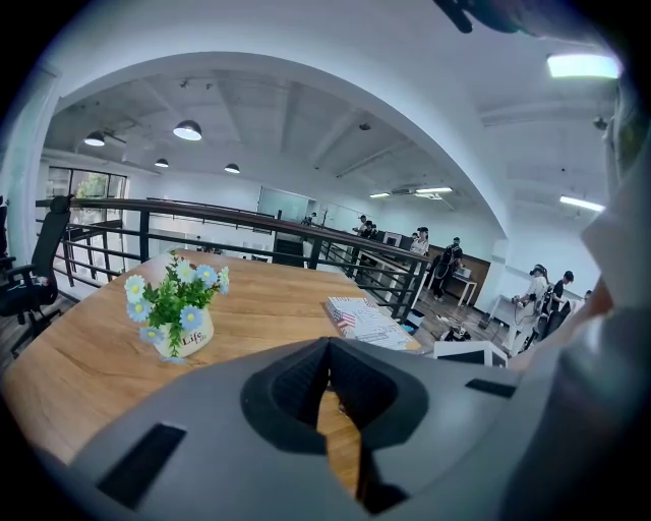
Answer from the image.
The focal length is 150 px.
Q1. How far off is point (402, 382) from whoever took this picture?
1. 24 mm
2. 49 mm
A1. 2

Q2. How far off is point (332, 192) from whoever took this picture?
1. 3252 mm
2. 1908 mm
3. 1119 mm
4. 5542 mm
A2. 4

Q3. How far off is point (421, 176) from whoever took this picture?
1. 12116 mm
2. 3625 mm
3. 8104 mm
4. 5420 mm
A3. 2

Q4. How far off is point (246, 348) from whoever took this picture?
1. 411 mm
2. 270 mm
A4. 2

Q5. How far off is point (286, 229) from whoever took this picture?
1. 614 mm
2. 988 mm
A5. 2

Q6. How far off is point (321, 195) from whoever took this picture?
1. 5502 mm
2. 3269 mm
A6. 1

